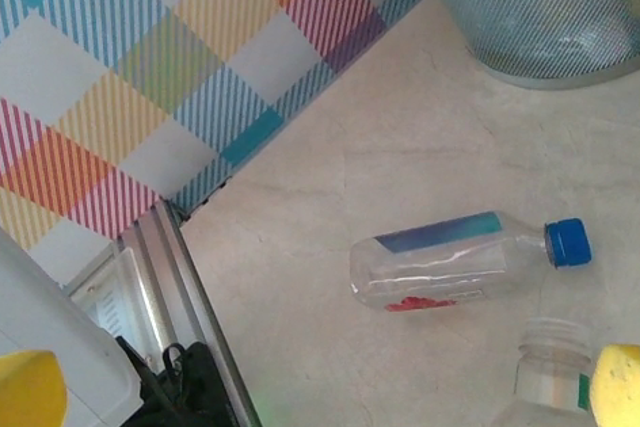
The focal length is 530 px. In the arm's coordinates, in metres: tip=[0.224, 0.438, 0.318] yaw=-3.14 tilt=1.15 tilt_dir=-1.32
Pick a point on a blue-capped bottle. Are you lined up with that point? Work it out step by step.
Blue-capped bottle: at (460, 255)
Spot straight below the gripper: below the image
Gap right in the image: about -0.033 m
Gap up in the image: about 0.145 m
Image right, in the arm's axes = (cos(yaw), sin(yaw)) = (cos(-3.14), sin(-3.14)) = (-1.000, -0.002)
Image up, in the arm's axes = (-sin(yaw), cos(yaw)) = (0.002, -1.000)
Move = gap right * image right + gap up * image up = -0.033 * (-1.000, -0.002) + 0.145 * (0.002, -1.000) = (0.033, -0.145) m
Target = tip + move = (0.224, 0.438) + (0.033, -0.145) = (0.257, 0.293) m
Length of the move = sqrt(0.033^2 + (-0.145)^2) = 0.149 m
Lined up (within 0.02 m)? 0.149 >= 0.02, so no
